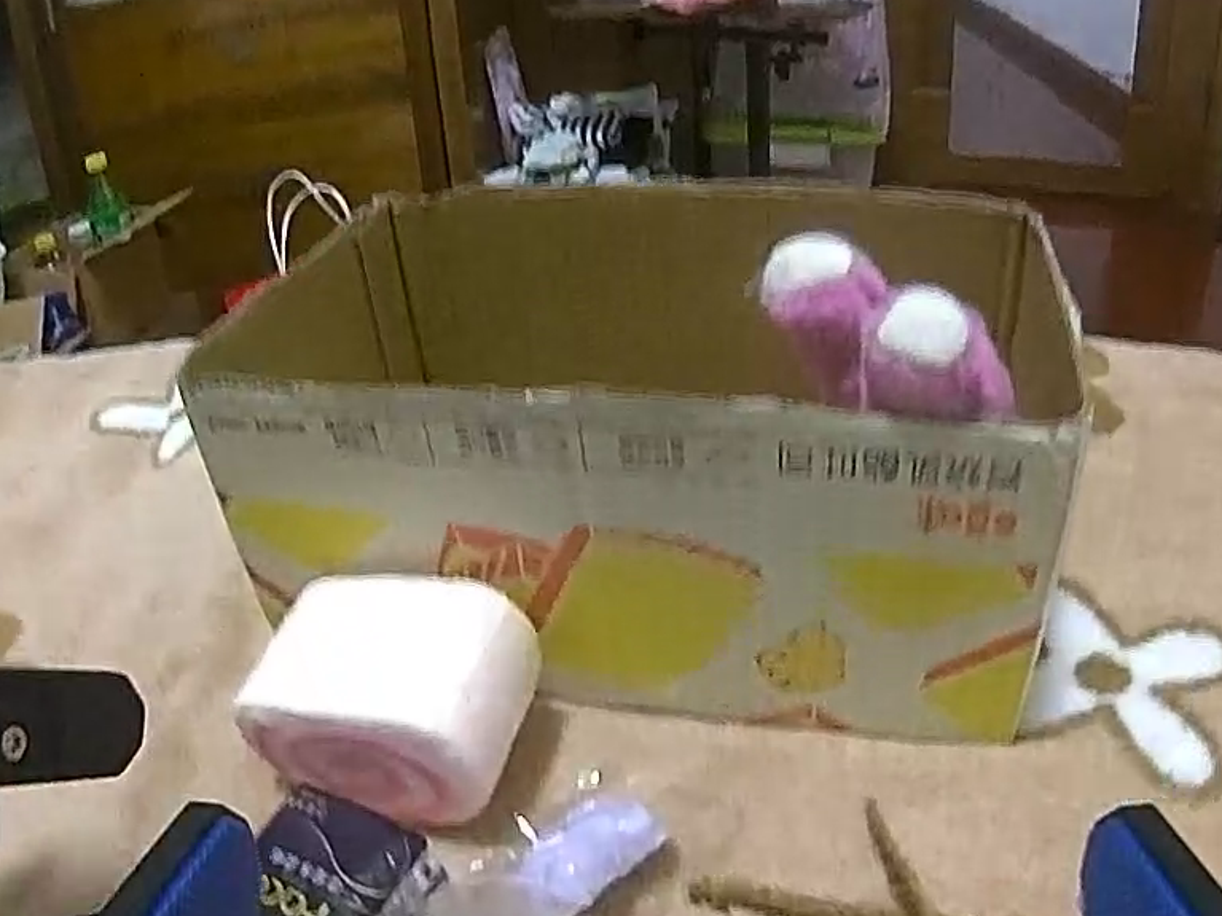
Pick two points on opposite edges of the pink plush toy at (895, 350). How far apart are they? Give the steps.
Physical size ≈ 6.6 cm
Opposite edges: (760, 281), (1013, 410)
Size in the image = sqrt((1013 - 760)^2 + (410 - 281)^2) = 284 px
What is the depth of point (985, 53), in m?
1.774
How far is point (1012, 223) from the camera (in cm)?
31.2
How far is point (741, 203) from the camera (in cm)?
33.0
